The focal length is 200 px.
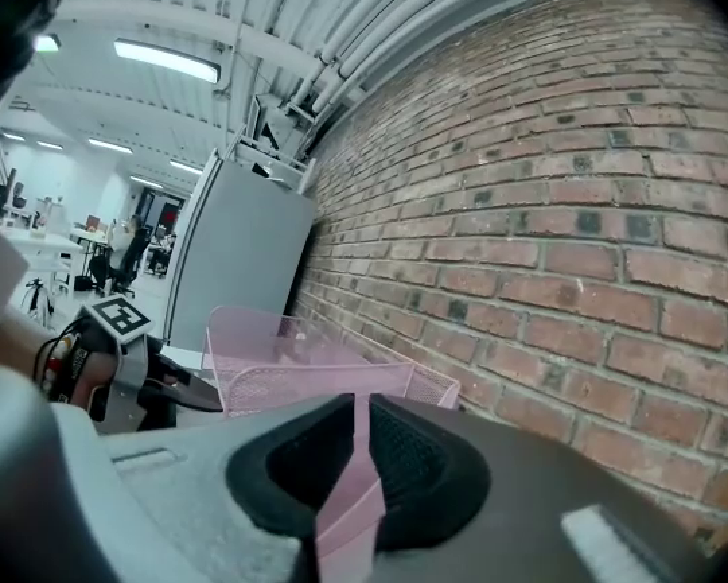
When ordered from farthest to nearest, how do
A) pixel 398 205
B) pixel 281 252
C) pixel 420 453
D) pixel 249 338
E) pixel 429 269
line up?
pixel 281 252, pixel 398 205, pixel 429 269, pixel 249 338, pixel 420 453

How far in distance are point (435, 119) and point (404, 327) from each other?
0.664 meters

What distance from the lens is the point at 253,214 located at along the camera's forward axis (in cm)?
80.2

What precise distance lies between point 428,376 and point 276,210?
0.896 meters

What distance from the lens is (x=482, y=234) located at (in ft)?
1.154

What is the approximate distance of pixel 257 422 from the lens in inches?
2.62

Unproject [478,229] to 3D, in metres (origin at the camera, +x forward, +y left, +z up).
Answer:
(0.360, -0.223, 0.121)

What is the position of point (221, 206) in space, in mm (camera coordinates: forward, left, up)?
(716, 596, 358)

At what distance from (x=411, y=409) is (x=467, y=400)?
290mm

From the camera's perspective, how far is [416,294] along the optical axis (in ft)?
1.461

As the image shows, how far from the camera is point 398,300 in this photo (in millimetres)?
482

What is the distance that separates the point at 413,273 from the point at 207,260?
813mm

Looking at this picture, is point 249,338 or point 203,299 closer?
point 249,338

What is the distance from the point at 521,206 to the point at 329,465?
438mm

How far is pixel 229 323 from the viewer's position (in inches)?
12.88

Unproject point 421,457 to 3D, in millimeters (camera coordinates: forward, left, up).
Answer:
(63, -22, -63)

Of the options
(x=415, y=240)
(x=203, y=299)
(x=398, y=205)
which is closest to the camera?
(x=415, y=240)

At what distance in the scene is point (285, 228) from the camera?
2.943ft

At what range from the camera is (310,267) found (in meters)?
1.010

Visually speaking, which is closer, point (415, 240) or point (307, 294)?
point (415, 240)

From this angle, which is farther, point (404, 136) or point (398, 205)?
point (404, 136)

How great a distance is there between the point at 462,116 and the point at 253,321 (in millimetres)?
748

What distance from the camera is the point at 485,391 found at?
280 millimetres
